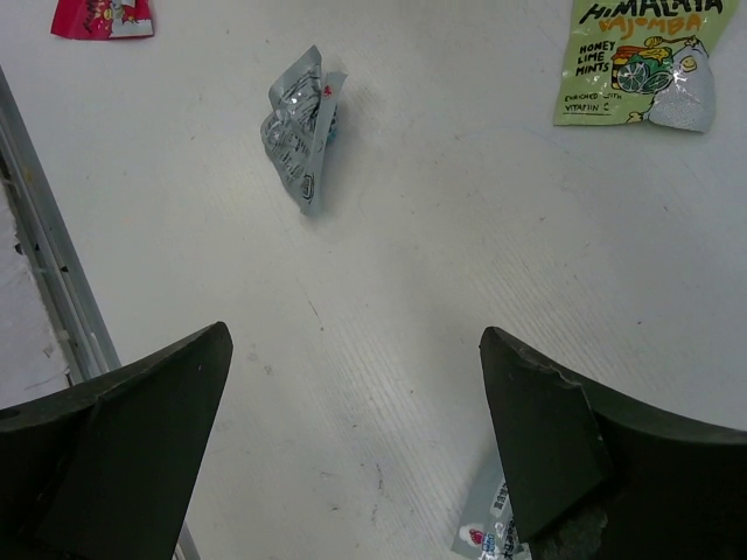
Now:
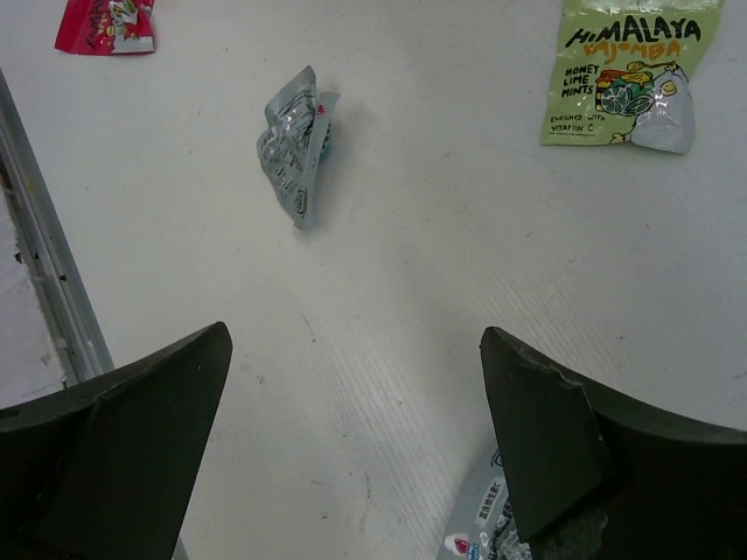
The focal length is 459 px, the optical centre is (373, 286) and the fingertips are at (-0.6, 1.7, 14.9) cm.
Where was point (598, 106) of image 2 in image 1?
[614, 84]
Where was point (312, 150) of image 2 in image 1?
[318, 133]
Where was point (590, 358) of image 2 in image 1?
[606, 344]
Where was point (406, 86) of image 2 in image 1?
[415, 66]
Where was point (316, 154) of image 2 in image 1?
[323, 138]
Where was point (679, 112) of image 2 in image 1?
[700, 89]
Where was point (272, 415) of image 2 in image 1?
[280, 406]
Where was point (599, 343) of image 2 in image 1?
[616, 328]
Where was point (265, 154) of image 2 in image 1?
[270, 139]
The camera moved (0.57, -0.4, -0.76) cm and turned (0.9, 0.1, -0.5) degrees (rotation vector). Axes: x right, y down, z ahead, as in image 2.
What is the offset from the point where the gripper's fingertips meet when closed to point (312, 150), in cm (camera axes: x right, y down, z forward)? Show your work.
Same point in image 1: (318, 133)
Lens distortion: small, but the point shifts too little to triangulate reliably
Depth ≈ 29.4 cm
Right of the camera = (x - centre x) × depth / focal length = (312 - 373) × 29.4 / 459 = -3.9 cm
Down from the camera = (y - centre y) × depth / focal length = (150 - 286) × 29.4 / 459 = -8.7 cm
From the fingertips = (right, down, depth) - fingertips = (-3.9, -8.7, 29.4) - (-0.6, 1.7, 14.9) = (-3.3, -10.4, 14.5) cm
If I closed now, would that point be between the fingertips? no
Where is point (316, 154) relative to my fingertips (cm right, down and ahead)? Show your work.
Same point in image 1: (323, 138)
Lens distortion: small
Without the rotation = (323, 138) rotated by (-0.9, -0.1, 0.5) degrees = (324, 145)
Shift in y = 145 - 154 = -9 px, too small to triangulate
Depth ≈ 29.4 cm
Right of the camera = (x - centre x) × depth / focal length = (316 - 373) × 29.4 / 459 = -3.7 cm
Down from the camera = (y - centre y) × depth / focal length = (154 - 286) × 29.4 / 459 = -8.5 cm
From the fingertips = (right, down, depth) - fingertips = (-3.7, -8.5, 29.4) - (-0.6, 1.7, 14.9) = (-3.1, -10.2, 14.5) cm
If I closed now, would that point be between the fingertips? no
